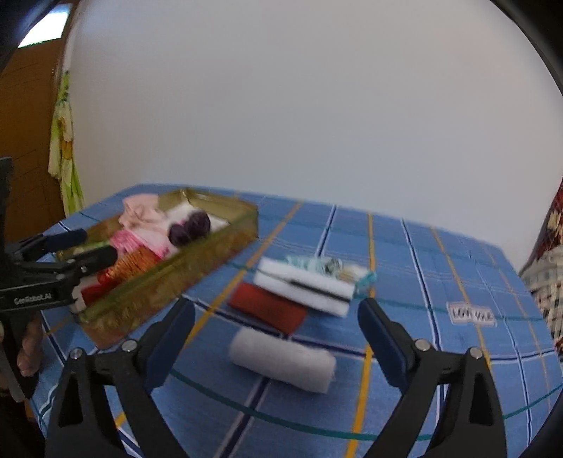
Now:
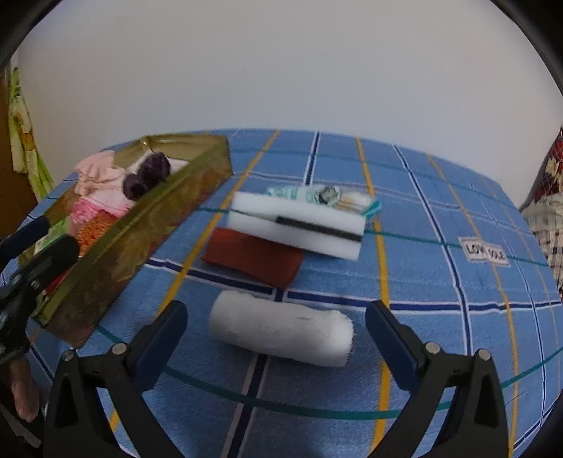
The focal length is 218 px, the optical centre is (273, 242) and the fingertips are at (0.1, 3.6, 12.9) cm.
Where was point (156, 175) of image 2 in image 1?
[199, 231]
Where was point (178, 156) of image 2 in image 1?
[213, 213]
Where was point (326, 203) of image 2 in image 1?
[330, 273]
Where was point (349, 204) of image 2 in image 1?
[349, 275]
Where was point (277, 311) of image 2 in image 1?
[281, 345]
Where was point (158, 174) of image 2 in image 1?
[201, 230]
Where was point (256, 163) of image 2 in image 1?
[279, 231]
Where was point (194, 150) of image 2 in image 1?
[228, 212]
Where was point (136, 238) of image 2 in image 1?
[175, 277]
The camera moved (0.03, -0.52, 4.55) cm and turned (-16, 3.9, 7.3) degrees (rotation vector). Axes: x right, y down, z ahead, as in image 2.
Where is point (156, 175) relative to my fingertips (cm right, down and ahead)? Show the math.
Match in image 1: (199, 231)
Lens distortion: too large to triangulate
Depth ~ 14.8 cm
Right of the camera ~ -9.2 cm
Down from the camera ~ -5.3 cm
Offset = (right, down, depth) - fingertips = (-9.2, -5.3, 14.8) - (0.1, 3.6, 12.9) = (-9.3, -8.9, 1.9) cm
Between the fingers? no
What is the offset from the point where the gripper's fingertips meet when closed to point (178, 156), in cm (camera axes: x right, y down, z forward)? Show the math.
Match in image 1: (213, 213)
Lens distortion: too large to triangulate
Depth ~ 26.5 cm
Right of the camera ~ -13.2 cm
Down from the camera ~ -12.0 cm
Offset = (right, down, depth) - fingertips = (-13.2, -12.0, 26.5) - (0.1, 3.6, 12.9) = (-13.3, -15.6, 13.6) cm
Between the fingers? no
